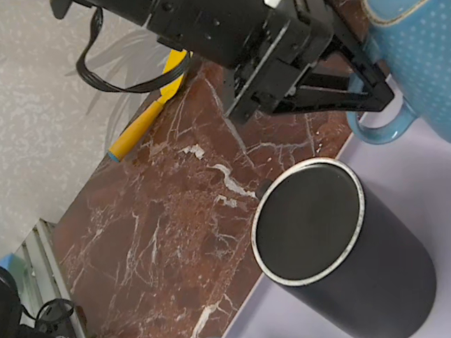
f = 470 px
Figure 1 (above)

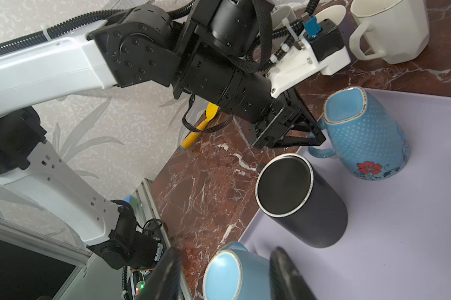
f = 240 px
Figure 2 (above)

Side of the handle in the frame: right.
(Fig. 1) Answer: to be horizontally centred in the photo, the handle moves right.
